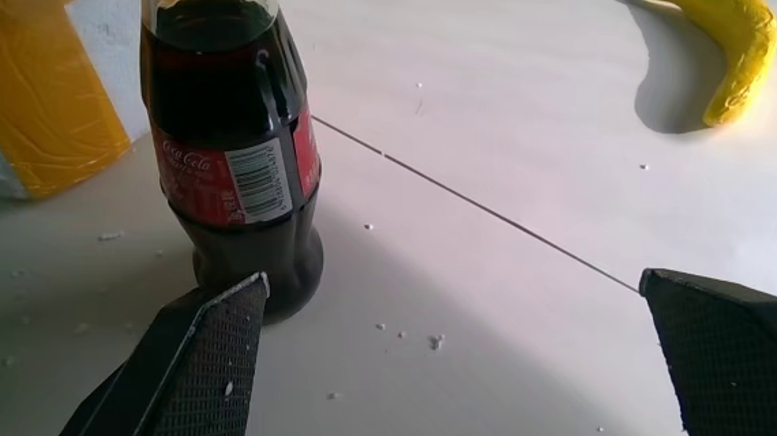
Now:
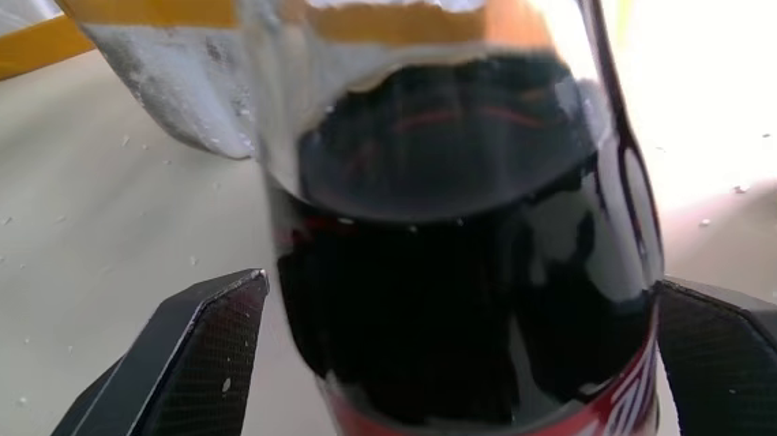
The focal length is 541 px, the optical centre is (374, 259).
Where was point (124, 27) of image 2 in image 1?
out of view
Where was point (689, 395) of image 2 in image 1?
on the gripper
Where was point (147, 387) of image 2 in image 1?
on the gripper
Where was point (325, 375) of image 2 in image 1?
on the gripper
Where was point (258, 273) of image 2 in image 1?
on the gripper
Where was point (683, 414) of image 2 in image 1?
on the gripper
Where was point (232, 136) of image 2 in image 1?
out of view
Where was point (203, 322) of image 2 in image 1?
on the gripper
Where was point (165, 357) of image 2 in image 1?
on the gripper
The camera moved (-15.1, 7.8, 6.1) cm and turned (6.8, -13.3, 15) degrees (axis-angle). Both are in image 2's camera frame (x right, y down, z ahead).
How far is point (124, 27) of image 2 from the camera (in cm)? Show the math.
In image 1: out of view, so can't triangulate
Estimated depth ≈ 24.5 cm
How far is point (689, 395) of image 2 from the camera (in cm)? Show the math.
In image 1: it moves with the camera, so can't triangulate
Estimated depth ≈ 8.3 cm
